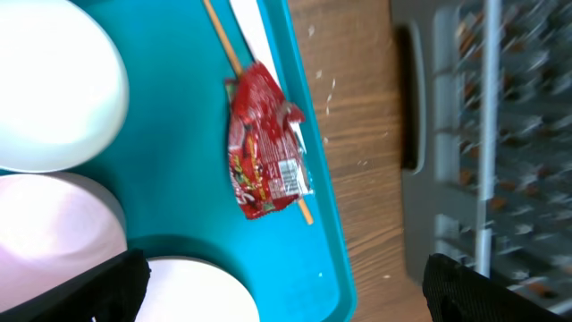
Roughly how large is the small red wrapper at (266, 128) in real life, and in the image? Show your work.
Actual size ≈ 12.8 cm
Edges: (264, 214), (268, 70)
Size in pixels = sqrt((268 - 264)^2 + (214 - 70)^2) = 144 px
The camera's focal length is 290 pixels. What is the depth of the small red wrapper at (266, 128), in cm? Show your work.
Distance = focal length * actual size / size in pixels = 290 * 12.8 / 144 = 25.8 cm
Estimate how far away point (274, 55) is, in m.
0.27
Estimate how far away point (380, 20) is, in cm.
28.8
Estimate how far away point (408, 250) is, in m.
0.36
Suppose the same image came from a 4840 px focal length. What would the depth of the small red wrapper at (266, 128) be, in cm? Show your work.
Distance = focal length * actual size / size in pixels = 4840 * 12.8 / 144 = 430.2 cm
